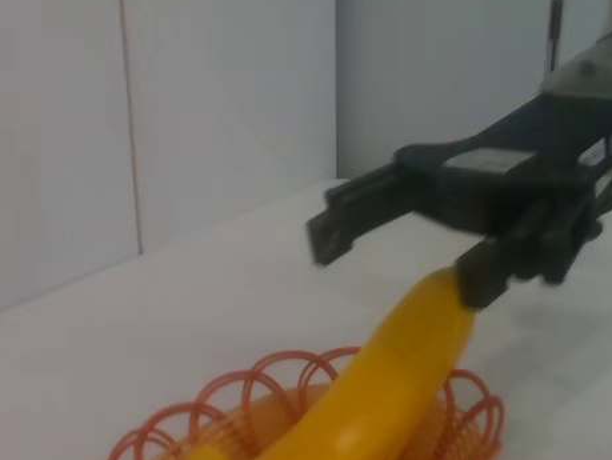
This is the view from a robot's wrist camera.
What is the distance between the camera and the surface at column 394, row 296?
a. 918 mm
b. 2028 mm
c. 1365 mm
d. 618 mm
d
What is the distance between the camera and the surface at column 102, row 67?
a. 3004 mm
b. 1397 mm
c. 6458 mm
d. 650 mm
d
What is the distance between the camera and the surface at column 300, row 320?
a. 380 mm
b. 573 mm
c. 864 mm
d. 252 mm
b
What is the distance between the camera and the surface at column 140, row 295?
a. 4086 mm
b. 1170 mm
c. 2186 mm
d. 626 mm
d
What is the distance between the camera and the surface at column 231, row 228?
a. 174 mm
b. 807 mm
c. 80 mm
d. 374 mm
b
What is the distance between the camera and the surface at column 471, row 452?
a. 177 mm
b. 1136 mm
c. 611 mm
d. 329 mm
d
